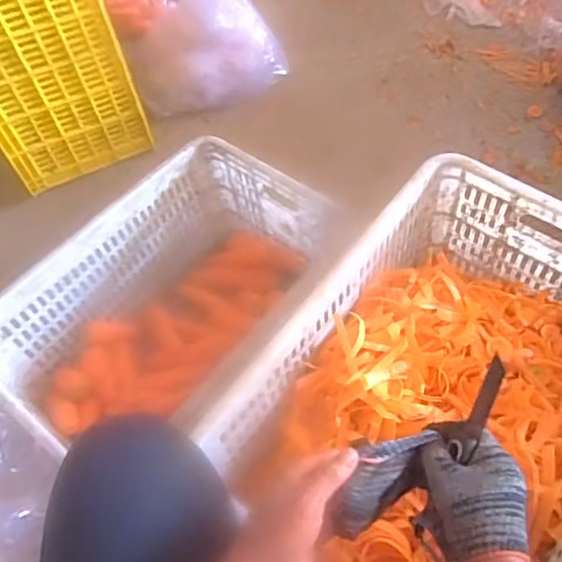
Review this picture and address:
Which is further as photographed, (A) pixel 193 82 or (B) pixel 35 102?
(A) pixel 193 82

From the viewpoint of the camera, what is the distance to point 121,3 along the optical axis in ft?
5.01

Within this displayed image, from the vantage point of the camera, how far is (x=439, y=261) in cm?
99.3

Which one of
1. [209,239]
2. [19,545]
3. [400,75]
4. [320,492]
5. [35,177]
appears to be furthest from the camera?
[400,75]

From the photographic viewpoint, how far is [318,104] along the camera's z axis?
149.5cm

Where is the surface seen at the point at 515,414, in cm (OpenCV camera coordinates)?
(32.6, 18.5, 79.8)

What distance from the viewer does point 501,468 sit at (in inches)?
18.79

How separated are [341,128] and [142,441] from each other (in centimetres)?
105.4

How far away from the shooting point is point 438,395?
824 millimetres

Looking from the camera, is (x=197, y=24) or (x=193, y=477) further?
(x=197, y=24)

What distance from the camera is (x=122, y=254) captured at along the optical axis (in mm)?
1049

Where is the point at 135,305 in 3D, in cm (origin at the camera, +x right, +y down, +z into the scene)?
(-25.9, 4.2, 108.7)

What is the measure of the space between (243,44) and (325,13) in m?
0.39

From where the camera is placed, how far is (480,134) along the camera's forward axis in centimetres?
137.0

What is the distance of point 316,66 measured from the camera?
1.56m

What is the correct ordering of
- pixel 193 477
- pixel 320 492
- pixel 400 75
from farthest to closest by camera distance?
pixel 400 75
pixel 193 477
pixel 320 492

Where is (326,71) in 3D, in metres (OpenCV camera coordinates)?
(0.123, -0.563, 1.550)

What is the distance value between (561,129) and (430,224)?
618 millimetres

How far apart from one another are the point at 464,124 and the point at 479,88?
136mm

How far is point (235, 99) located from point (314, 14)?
42.9cm

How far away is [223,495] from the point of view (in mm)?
586

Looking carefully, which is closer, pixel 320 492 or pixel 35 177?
pixel 320 492

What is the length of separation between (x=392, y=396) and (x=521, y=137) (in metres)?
0.87
